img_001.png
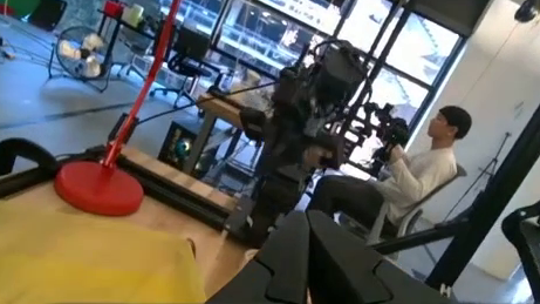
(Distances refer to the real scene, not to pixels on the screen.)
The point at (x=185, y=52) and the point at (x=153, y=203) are 4066 mm apart.
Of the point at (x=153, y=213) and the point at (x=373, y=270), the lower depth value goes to the point at (x=373, y=270).
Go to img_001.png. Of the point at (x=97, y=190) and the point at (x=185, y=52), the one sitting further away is the point at (x=185, y=52).
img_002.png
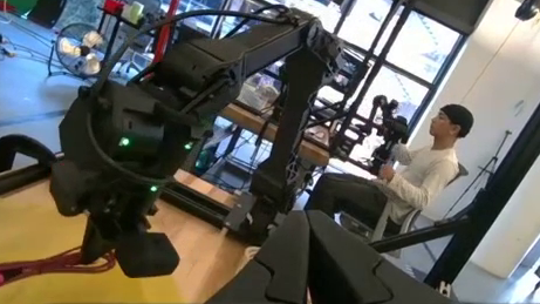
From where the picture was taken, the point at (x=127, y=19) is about 4314 mm away.
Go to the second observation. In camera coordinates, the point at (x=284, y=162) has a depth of 693 mm.
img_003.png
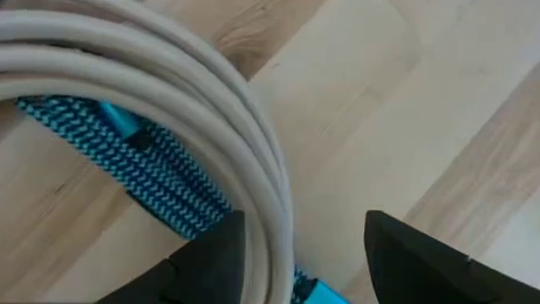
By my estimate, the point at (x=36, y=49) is 102 mm from the camera.
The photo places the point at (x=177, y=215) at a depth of 131 mm.
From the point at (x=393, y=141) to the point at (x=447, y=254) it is 87 mm.
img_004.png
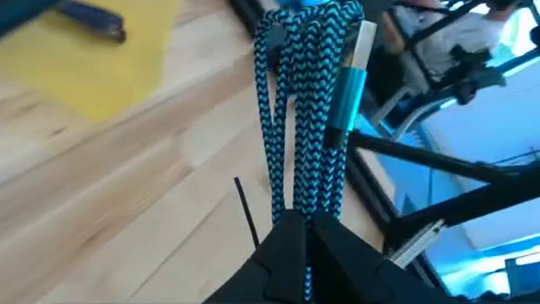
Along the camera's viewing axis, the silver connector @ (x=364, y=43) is 110 mm out.
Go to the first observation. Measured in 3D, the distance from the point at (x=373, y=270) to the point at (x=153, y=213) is 677 mm.
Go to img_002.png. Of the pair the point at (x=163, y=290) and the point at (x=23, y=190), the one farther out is the point at (x=23, y=190).
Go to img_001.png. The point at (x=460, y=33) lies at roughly 4582 mm from the camera.
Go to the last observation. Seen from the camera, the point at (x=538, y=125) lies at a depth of 4346 mm.
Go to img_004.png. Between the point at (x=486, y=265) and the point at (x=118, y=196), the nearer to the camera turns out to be the point at (x=118, y=196).
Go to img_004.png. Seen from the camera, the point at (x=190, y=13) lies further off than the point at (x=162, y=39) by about 73 mm.
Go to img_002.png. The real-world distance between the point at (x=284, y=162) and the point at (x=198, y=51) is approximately 339 mm.
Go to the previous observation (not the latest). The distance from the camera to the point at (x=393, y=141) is 158 mm.
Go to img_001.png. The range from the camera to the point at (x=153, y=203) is 735 mm.
